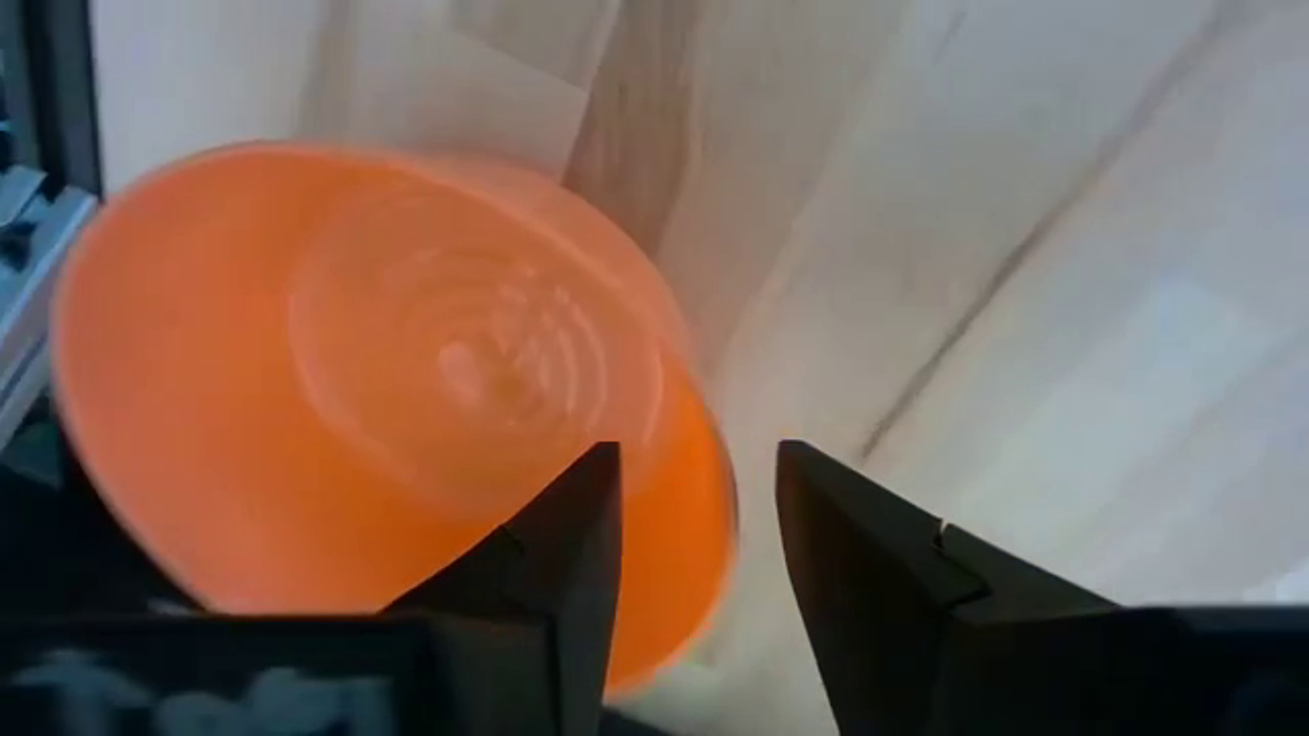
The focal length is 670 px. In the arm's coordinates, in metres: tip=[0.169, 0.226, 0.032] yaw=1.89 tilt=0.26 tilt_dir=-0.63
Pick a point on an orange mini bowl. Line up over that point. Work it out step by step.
Orange mini bowl: pixel (365, 328)
Spot straight below the gripper: (738, 369)
Gap right in the picture ≈ -0.080 m
Gap up in the picture ≈ 0.004 m
Picture right, in the arm's axes = (cos(yaw), sin(yaw)) = (cos(1.89), sin(1.89)) = (-0.314, 0.949)
Picture up, in the arm's axes = (-sin(yaw), cos(yaw)) = (-0.949, -0.314)
Move = gap right × picture right + gap up × picture up = -0.080 × (-0.314, 0.949) + 0.004 × (-0.949, -0.314) = (0.021, -0.077) m
New position = tip + move = (0.169, 0.226) + (0.021, -0.077) = (0.190, 0.149) m
Length of the move = √(0.021² + (-0.077)²) = 0.080 m
Lined up before the move (within 0.02 m)? 0.080 ≥ 0.02, so no
